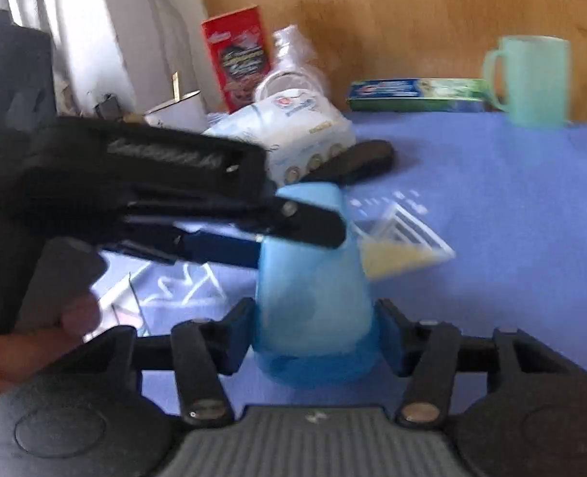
Question: What's the length of the vector from the spot at pixel column 584, row 352 to the spot at pixel column 368, row 273? (in mm)
Answer: 126 millimetres.

Question: From the camera's viewpoint, is the spot at pixel column 584, row 352 closer in than the spot at pixel column 419, row 392?
Answer: No.

Question: Kindly provide the distance between the spot at pixel column 419, row 54 and the spot at pixel column 419, row 392. (in mm)
Answer: 520 millimetres.

Question: Find out if the spot at pixel column 368, row 273 is farther than 120 millimetres from the camera
Answer: Yes.

Question: What's farther from the viewpoint: the spot at pixel column 119, row 74 or the spot at pixel column 13, row 297?
Answer: The spot at pixel column 119, row 74.

Question: what is distance between the spot at pixel column 13, row 297 and the spot at pixel column 520, row 62
(in mm)
Answer: 443 millimetres.

Question: is the spot at pixel column 419, row 54 nearer to camera compared to the spot at pixel column 520, row 62
Answer: No.

